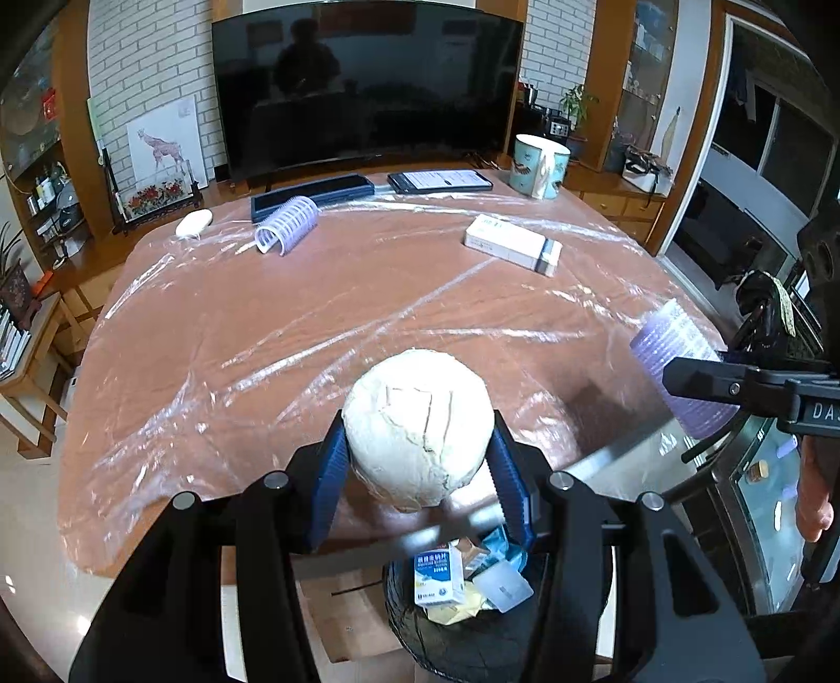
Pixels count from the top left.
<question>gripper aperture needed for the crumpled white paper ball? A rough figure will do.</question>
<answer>0.05 m.</answer>
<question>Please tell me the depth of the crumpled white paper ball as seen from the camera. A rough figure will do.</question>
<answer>0.10 m.</answer>
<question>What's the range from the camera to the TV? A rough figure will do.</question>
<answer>0.93 m.</answer>
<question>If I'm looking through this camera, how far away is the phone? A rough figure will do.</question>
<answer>0.41 m.</answer>
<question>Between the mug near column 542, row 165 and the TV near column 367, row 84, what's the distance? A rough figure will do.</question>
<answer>0.99 m.</answer>
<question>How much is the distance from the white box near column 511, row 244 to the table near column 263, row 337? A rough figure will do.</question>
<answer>0.24 m.</answer>
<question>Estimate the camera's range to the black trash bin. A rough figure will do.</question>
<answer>0.30 m.</answer>
